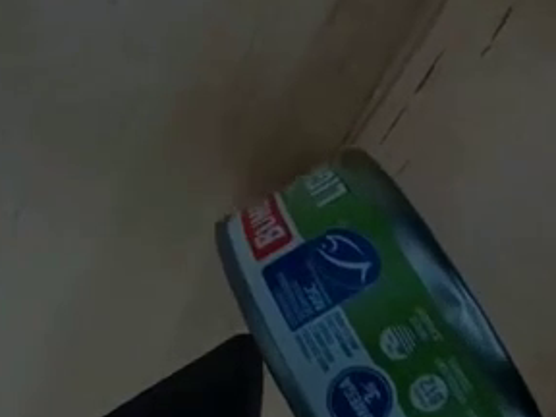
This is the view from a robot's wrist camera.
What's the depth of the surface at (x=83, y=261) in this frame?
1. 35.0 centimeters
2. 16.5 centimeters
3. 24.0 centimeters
2. 16.5 centimeters

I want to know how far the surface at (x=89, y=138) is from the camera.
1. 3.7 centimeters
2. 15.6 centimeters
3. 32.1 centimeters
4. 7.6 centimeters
2. 15.6 centimeters

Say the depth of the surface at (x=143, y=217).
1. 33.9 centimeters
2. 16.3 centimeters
2. 16.3 centimeters

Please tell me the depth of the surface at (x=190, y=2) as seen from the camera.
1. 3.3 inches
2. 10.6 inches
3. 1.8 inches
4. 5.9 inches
4. 5.9 inches

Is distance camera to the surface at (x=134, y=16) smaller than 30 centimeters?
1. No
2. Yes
2. Yes

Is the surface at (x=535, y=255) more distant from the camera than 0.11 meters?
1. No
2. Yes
2. Yes

